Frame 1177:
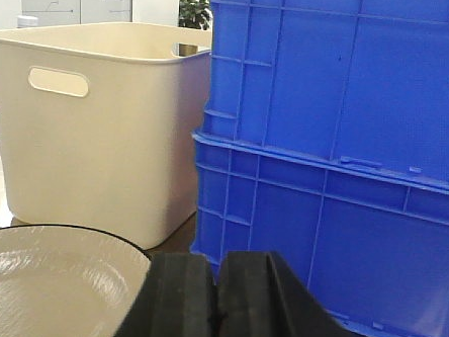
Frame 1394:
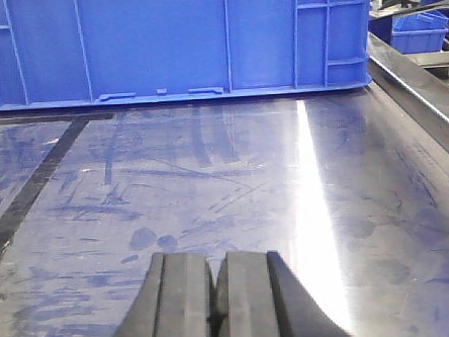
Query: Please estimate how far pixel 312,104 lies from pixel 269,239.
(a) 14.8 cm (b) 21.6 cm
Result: b
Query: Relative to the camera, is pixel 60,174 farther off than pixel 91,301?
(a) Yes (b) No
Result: a
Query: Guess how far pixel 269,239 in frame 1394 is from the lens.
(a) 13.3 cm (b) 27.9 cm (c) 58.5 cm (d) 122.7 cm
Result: b
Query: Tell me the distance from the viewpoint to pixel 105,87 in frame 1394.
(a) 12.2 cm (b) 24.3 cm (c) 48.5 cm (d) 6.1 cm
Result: c
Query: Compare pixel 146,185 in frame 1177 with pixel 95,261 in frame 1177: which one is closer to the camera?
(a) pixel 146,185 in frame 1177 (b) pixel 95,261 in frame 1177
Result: b
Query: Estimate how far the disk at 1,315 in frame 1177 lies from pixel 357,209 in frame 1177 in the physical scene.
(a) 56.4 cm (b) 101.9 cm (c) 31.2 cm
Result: c
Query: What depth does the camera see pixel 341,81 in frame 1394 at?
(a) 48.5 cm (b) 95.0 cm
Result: a
